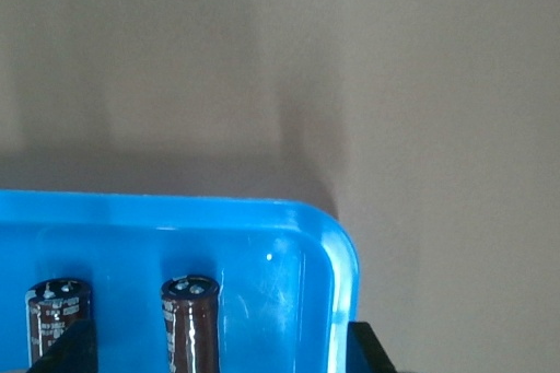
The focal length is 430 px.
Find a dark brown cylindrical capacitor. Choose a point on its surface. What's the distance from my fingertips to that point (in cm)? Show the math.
Where the fingertips would meet: at (221, 344), depth ≈ 16.4 cm
Dark brown cylindrical capacitor: at (190, 296), depth ≈ 20.4 cm
Forward = object depth - fingertip depth = 20.4 - 16.4 = 4.0 cm
Right of the fingertips ≈ -1.7 cm
Down from the fingertips ≈ -0.8 cm
Straight-line distance = √(forward² + right² + down²) = √(4.0² + (-1.7)² + (-0.8)²) = 4.4 cm
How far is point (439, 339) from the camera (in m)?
0.238
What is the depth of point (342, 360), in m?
0.202
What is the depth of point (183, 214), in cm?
19.1
